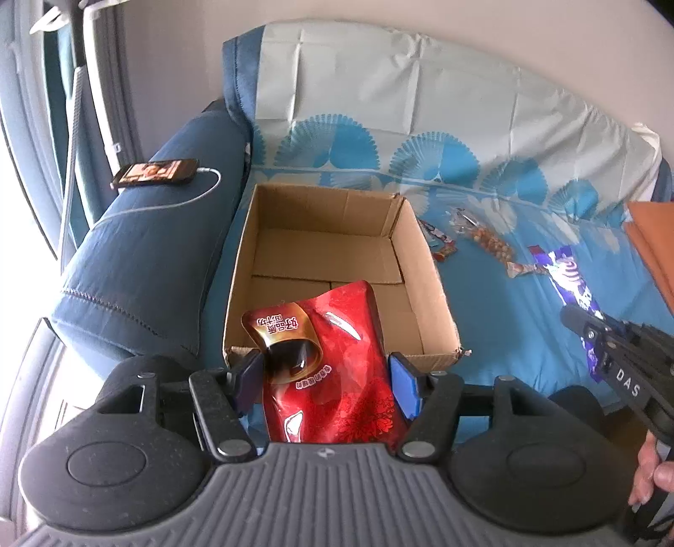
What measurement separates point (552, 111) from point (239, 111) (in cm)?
93.6

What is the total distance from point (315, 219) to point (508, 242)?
0.510 m

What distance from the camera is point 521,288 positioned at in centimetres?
61.8

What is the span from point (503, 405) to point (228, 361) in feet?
0.965

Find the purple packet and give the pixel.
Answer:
(565, 273)

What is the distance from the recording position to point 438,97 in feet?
2.289

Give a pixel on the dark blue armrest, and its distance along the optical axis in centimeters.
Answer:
(148, 252), 37.1 centimeters

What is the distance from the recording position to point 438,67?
0.649 m

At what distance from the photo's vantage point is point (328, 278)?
0.543m

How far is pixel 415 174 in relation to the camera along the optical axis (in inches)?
31.25

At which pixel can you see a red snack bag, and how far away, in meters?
[337,358], 0.145 meters

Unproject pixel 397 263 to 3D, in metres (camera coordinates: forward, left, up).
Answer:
(0.588, -0.131, 0.033)

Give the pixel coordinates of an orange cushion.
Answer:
[653, 235]

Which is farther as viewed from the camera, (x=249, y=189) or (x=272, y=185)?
(x=249, y=189)

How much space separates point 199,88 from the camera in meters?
0.812

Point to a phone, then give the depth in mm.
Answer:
(156,171), 469 mm

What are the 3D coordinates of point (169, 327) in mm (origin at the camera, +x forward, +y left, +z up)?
(357, 200, -58)

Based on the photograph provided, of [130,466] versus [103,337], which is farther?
[103,337]

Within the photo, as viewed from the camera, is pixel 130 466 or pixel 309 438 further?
pixel 309 438

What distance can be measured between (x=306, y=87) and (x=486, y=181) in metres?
0.568

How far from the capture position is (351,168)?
78.9 cm

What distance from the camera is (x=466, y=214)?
0.764 metres
